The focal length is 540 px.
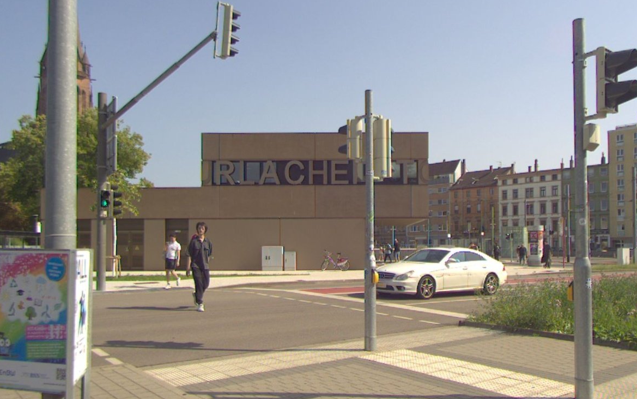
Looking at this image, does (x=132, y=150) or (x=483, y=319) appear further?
(x=132, y=150)

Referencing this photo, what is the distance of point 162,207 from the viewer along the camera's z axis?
101ft

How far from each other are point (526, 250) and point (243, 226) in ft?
67.1

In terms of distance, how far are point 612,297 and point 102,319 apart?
29.9ft

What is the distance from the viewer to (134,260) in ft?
102

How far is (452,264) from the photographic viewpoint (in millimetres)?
15207

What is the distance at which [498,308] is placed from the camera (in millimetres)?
9364

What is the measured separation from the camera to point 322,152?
1205 inches

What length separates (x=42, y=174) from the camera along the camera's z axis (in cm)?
360

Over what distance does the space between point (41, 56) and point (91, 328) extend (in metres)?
6.02

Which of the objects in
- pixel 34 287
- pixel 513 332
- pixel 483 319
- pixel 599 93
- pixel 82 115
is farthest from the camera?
pixel 82 115

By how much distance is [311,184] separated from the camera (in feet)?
99.9

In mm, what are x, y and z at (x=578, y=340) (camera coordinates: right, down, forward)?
(3682, 1913, 7332)

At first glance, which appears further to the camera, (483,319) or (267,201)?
(267,201)

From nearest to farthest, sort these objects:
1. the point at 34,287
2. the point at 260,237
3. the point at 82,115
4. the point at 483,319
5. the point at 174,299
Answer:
the point at 34,287, the point at 483,319, the point at 174,299, the point at 260,237, the point at 82,115

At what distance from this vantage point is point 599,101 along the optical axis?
192 inches

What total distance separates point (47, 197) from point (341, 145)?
453 cm

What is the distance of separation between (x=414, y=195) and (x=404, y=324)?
21.3 m

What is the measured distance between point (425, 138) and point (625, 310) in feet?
74.2

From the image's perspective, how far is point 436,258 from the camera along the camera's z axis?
49.1 ft

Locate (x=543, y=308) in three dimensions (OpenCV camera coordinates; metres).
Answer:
(3.74, 1.74, 8.70)

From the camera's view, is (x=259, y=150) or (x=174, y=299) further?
(x=259, y=150)

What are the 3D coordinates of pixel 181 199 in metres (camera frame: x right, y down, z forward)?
(-7.73, 0.04, 30.76)
